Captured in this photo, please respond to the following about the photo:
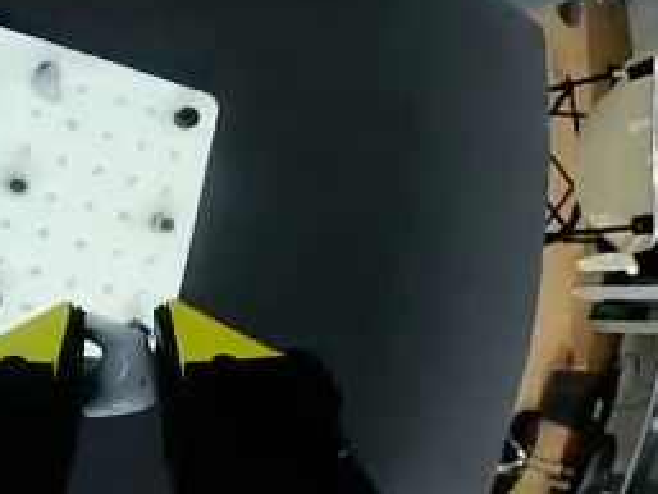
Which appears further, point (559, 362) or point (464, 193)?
point (559, 362)

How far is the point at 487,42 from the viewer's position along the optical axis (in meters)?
0.47

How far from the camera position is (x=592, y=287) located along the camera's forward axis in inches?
86.78

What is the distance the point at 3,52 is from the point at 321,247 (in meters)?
0.23

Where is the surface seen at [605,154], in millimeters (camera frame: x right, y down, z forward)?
(783, -189, 1353)

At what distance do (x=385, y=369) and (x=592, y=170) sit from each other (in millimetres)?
1247

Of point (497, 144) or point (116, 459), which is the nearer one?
point (116, 459)

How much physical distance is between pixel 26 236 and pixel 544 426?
224.7 centimetres

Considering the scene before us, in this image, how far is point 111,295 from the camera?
269mm

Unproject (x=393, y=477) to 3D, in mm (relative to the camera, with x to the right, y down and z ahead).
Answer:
(65, 189, 419)

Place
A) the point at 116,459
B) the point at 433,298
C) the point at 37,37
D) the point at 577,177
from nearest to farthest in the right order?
the point at 37,37 → the point at 116,459 → the point at 433,298 → the point at 577,177

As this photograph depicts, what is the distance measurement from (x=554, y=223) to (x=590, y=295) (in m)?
0.71

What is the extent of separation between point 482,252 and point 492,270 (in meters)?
0.02

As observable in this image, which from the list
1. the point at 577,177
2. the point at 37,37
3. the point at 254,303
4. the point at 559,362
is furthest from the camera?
the point at 559,362

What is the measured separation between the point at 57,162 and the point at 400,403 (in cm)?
30.6

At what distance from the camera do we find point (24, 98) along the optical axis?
233mm

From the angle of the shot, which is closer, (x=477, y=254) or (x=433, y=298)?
(x=433, y=298)

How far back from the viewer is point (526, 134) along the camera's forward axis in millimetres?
512

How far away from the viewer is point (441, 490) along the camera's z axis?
463mm

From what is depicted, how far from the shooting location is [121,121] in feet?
0.87

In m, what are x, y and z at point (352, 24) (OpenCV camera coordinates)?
(0.022, -0.157, 0.370)

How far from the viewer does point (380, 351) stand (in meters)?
0.40

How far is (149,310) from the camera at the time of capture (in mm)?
288
